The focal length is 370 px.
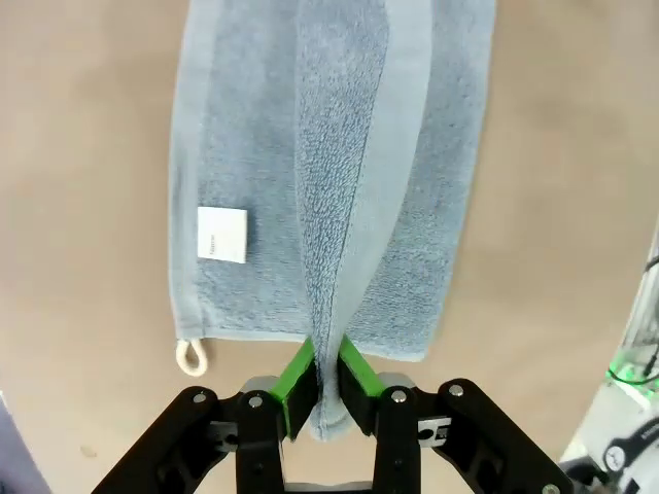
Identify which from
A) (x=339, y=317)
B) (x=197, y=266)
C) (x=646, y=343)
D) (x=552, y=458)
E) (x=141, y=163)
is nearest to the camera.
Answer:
(x=339, y=317)

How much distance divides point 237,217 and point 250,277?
0.124 feet

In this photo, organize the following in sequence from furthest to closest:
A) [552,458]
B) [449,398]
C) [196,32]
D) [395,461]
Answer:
[552,458] → [196,32] → [449,398] → [395,461]

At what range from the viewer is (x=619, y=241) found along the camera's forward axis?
23.3 centimetres

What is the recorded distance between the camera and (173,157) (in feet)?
0.652

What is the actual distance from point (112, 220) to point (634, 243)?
390 mm

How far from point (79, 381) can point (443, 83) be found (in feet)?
1.119

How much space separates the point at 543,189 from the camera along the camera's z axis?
217mm

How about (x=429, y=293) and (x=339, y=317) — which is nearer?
(x=339, y=317)

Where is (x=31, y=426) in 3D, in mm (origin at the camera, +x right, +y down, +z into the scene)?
(-305, 177, 263)

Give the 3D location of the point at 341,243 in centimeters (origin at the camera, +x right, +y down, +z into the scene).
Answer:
(0.4, -0.4, 13.5)

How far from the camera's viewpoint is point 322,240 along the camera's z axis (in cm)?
13.6

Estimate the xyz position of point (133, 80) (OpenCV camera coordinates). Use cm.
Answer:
(-11.5, -10.2, 18.2)

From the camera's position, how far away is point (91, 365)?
0.241m

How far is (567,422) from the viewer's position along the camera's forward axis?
0.963 feet

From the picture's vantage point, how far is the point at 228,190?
0.679 feet

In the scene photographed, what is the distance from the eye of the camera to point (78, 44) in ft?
0.558

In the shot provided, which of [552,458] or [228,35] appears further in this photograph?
[552,458]

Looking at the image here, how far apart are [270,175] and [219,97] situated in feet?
0.176

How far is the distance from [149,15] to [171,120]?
0.227ft

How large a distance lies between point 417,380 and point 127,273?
0.215 meters

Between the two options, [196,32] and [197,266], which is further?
[197,266]

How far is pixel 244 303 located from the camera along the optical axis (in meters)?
0.230
